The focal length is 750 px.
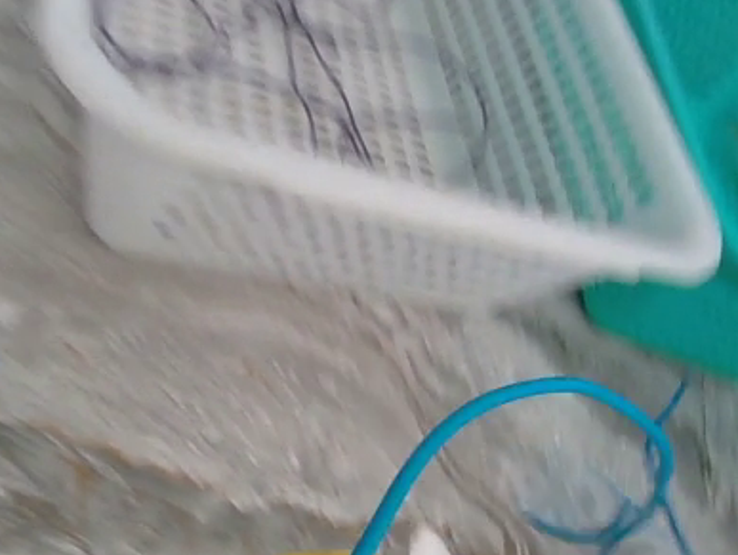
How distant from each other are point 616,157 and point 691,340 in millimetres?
117

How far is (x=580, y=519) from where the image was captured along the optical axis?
0.336 metres

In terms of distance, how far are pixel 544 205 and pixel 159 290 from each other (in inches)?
7.35

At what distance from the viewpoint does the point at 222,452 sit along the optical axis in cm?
25.8

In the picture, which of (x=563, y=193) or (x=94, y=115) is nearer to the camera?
(x=94, y=115)

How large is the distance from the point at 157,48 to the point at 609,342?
279 millimetres

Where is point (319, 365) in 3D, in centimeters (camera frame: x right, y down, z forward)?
(-2.1, 3.6, 30.3)

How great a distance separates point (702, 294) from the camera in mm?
354

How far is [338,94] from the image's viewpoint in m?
0.395

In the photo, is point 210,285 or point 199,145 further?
point 210,285

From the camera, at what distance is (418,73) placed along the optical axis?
0.443m

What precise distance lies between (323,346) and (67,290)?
0.341 feet

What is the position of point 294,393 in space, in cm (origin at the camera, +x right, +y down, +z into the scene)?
(-2.9, 4.5, 28.9)

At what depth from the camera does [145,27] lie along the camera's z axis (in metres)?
0.344

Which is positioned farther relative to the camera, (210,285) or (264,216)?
(210,285)

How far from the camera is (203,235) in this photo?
25.7 cm

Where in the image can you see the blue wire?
(533,391)

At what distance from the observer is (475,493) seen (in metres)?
0.311
